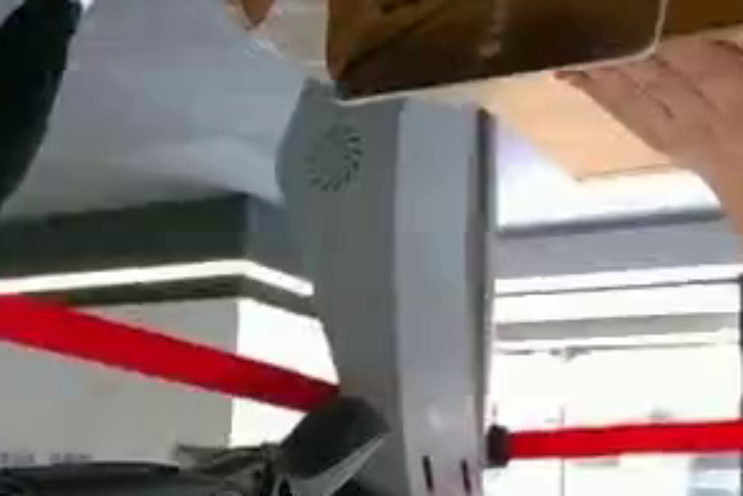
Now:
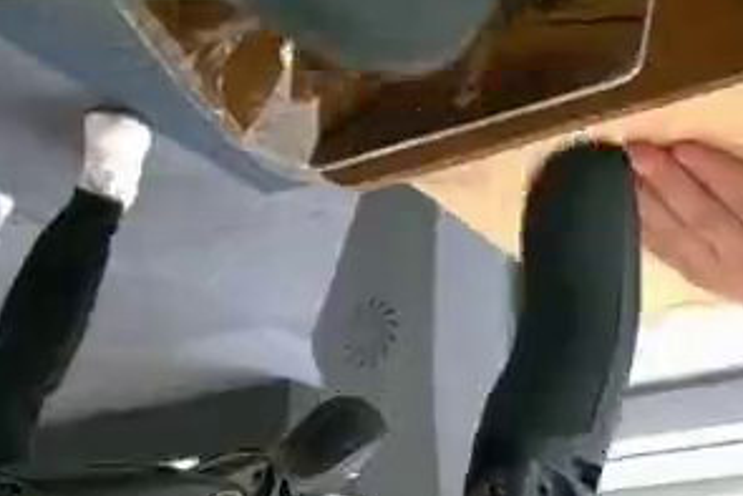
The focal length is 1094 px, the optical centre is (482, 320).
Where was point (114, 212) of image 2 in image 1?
[72, 13]
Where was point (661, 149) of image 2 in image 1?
hidden
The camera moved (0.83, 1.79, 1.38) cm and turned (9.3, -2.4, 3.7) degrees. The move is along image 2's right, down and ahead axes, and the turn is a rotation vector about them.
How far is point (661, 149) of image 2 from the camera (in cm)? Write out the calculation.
In image 1: hidden, so can't triangulate
Depth by eye ≈ 51.3 cm
